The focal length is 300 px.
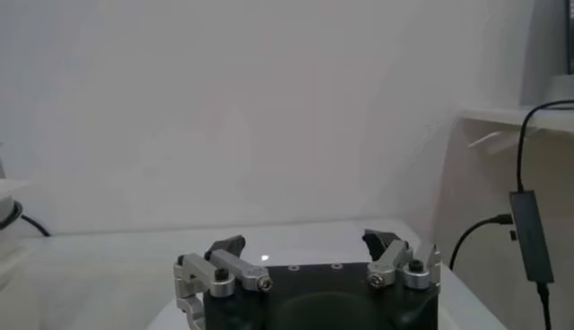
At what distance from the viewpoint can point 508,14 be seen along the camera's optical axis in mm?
519

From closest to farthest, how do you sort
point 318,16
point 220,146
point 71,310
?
point 71,310 → point 318,16 → point 220,146

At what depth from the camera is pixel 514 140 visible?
47.7 cm

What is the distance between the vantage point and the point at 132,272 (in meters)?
0.461

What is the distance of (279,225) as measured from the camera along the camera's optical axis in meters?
0.607

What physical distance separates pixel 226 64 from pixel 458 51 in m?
0.421

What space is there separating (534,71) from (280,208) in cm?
54.7

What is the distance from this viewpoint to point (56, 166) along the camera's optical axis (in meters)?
0.571

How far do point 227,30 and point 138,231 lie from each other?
0.431 m

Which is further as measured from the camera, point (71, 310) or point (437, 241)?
point (437, 241)

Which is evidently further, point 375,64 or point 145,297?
point 375,64

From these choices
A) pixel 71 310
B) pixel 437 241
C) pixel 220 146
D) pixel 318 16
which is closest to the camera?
pixel 71 310

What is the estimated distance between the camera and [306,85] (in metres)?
0.542

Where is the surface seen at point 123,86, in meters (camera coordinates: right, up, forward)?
(-0.302, 0.152, 0.532)

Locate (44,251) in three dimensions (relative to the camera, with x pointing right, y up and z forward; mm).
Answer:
(-453, -149, 540)

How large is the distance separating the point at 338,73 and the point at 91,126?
47.3cm

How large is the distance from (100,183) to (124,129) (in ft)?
0.401

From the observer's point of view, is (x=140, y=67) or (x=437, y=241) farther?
(x=437, y=241)

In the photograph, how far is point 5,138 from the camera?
55.8cm

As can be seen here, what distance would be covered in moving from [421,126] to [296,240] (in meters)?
0.322

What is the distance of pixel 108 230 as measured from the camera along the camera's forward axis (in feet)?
1.984

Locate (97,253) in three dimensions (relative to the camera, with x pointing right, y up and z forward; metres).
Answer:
(-0.345, -0.148, 0.525)

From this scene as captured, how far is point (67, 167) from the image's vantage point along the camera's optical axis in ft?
1.874
